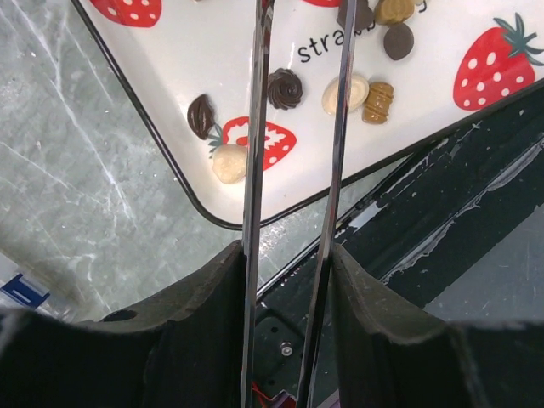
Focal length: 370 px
Prompt: Distance of the surface at column 389, row 214 relative to the surface at column 362, row 346? Answer in a sentence.
Response: I get 27.0 cm.

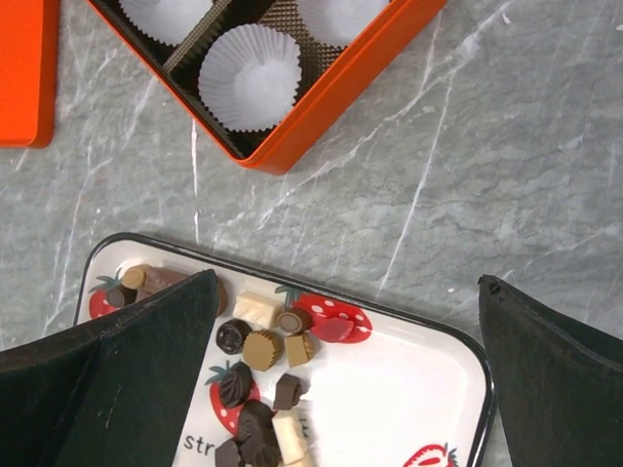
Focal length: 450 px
Prompt: Distance of the surface at column 524, row 192 relative to the surface at column 17, row 268? Answer in a sentence.
Response: I get 46.4 cm.

